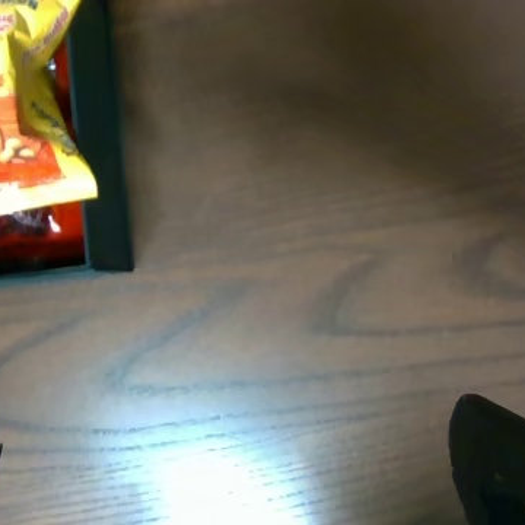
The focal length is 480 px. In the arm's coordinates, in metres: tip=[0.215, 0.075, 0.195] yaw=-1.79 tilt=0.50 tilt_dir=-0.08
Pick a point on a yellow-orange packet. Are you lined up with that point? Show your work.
Yellow-orange packet: pixel (25, 168)
Where the gripper would land: (240, 337)
Offset right in the picture: about -0.093 m
Offset up in the picture: about 0.084 m
Picture right, in the arm's axes = (cos(yaw), sin(yaw)) = (cos(-1.79), sin(-1.79)) = (-0.217, -0.976)
Picture up, in the arm's axes = (-sin(yaw), cos(yaw)) = (0.976, -0.217)
Move = offset right * picture right + offset up * picture up = -0.093 * (-0.217, -0.976) + 0.084 * (0.976, -0.217) = (0.102, 0.073) m
Target = tip + move = (0.215, 0.075) + (0.102, 0.073) = (0.317, 0.148) m
Length of the move = sqrt(0.102^2 + 0.073^2) = 0.125 m
Lined up (within 0.02 m)? 0.125 >= 0.02, so no
